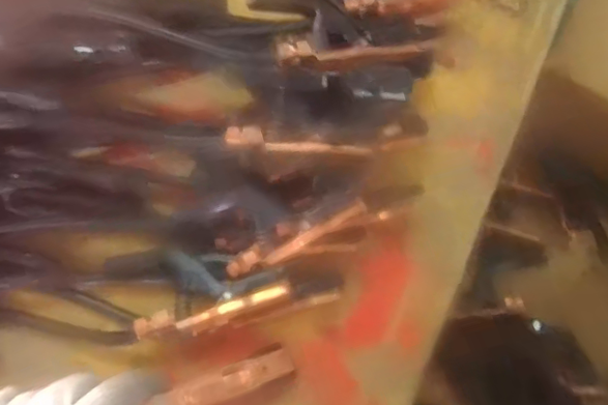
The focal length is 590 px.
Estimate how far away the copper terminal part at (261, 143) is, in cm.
37.8
